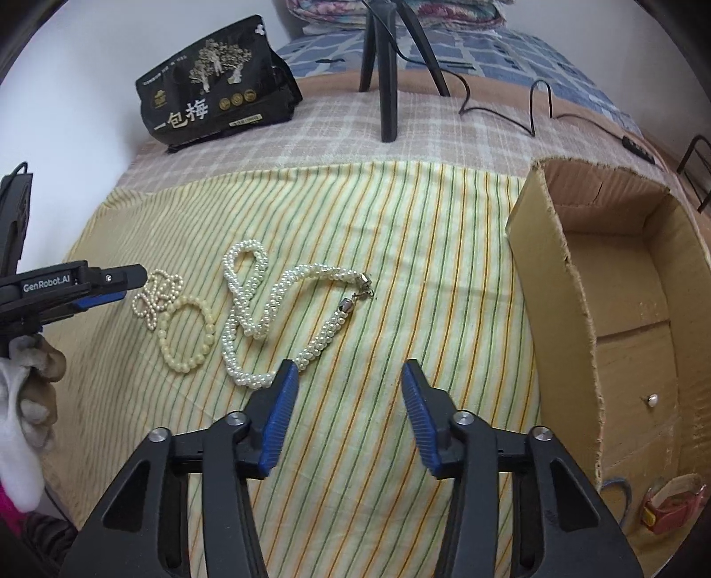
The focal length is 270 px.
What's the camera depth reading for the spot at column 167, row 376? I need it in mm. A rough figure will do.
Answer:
163 millimeters
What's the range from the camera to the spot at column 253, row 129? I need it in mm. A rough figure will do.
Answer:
285 millimeters
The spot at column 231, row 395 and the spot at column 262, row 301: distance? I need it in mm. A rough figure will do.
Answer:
64 millimeters
